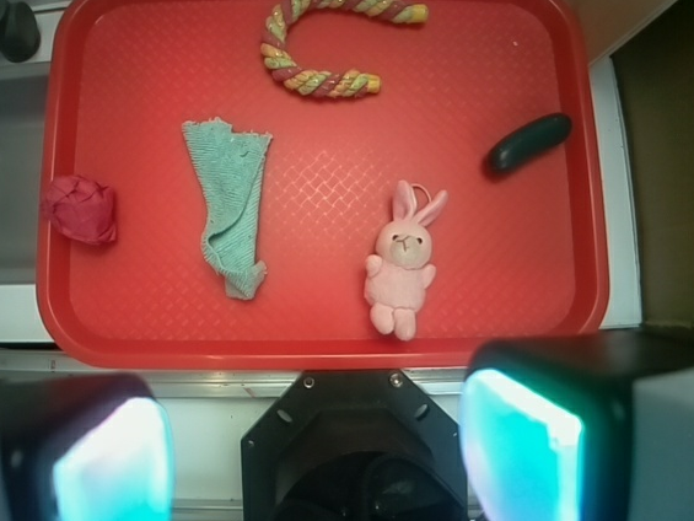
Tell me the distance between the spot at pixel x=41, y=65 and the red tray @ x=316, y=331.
About 30.8 cm

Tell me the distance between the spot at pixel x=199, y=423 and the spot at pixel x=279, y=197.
About 17.5 cm

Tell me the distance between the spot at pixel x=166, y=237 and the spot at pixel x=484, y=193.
About 23.8 cm

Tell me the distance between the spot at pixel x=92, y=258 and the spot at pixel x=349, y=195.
About 19.5 cm

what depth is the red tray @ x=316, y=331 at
About 29.1 cm

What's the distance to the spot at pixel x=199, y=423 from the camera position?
About 28.6 cm

